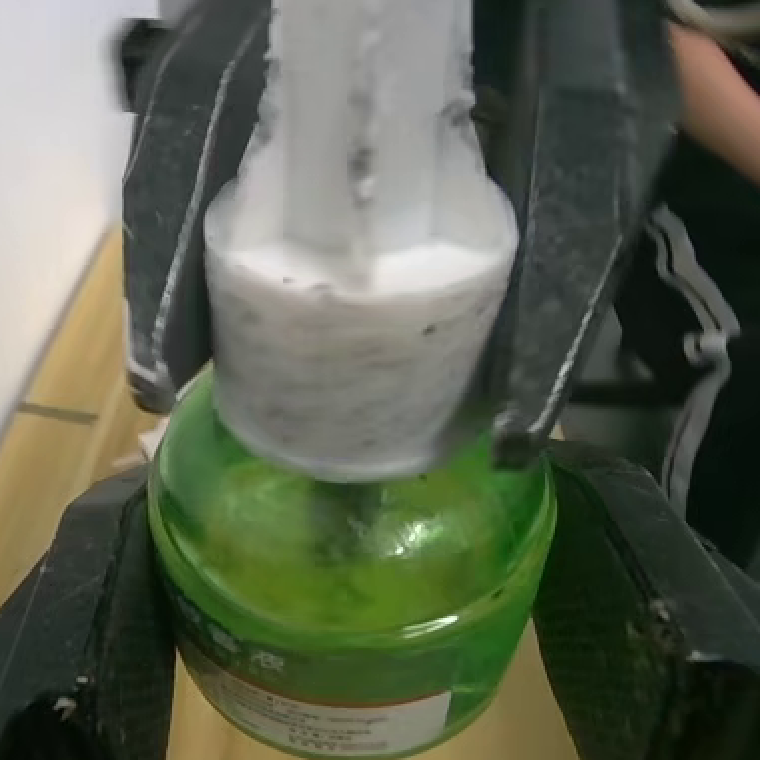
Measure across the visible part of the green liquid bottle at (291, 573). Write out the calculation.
Actual size ≈ 3.7 cm
Edge pixels: (156, 540), (524, 630)
Apparent size = sqrt((524 - 156)^2 + (630 - 540)^2) = 379 px
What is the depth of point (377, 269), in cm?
5.5
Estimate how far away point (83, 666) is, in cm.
6.1
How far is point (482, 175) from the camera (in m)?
0.06
